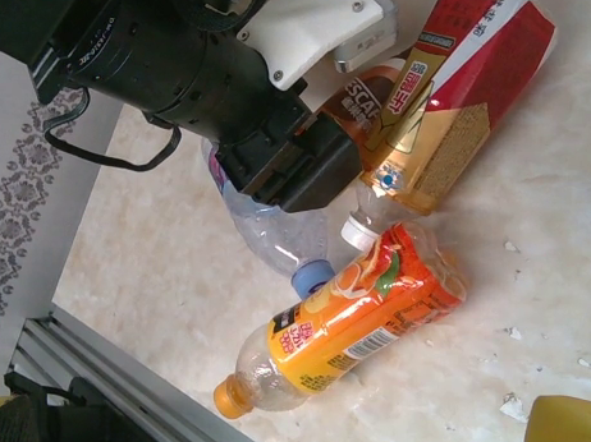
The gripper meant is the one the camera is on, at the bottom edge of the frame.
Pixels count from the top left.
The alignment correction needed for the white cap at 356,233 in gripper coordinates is 2.1 in to the right and 3.1 in down.
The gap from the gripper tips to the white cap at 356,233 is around 10.3 in.
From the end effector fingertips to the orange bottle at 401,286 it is 8.3 in.
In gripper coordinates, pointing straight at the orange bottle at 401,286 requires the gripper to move down.
